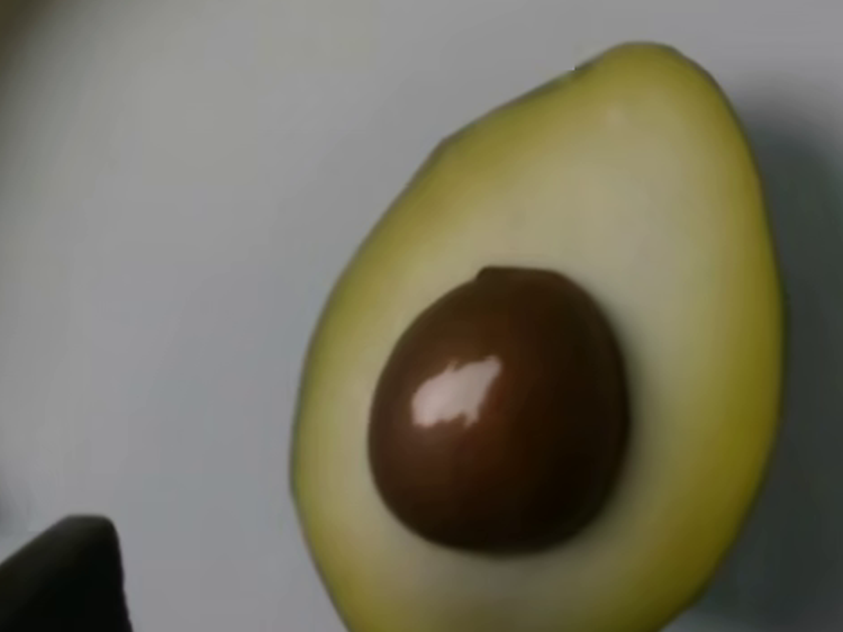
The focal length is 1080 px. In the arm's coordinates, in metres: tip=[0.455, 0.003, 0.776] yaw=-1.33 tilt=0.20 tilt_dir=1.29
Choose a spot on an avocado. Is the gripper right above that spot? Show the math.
Avocado: at (541, 382)
Where the gripper would land: (541, 502)
Gap right in the picture ≈ -0.001 m
Gap up in the picture ≈ 0.015 m
Picture right, in the arm's axes = (cos(yaw), sin(yaw)) = (cos(-1.33), sin(-1.33)) = (0.238, -0.971)
Picture up, in the arm's axes = (-sin(yaw), cos(yaw)) = (0.971, 0.238)
Move = gap right × picture right + gap up × picture up = -0.001 × (0.238, -0.971) + 0.015 × (0.971, 0.238) = (0.014, 0.005) m
Target = tip + move = (0.455, 0.003) + (0.014, 0.005) = (0.469, 0.008) m
Distance to move = √(0.014² + 0.005²) = 0.015 m
Lined up (within 0.02 m)? 0.015 < 0.02, so yes
